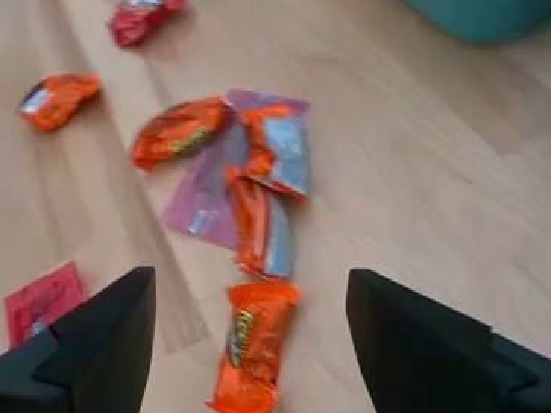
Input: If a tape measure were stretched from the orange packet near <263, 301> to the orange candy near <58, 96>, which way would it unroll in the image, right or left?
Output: Left
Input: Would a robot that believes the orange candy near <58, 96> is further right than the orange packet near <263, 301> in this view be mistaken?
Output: Yes
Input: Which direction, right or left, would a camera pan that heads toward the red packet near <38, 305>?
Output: Left
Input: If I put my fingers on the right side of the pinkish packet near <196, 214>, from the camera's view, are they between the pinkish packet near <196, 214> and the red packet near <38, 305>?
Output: No
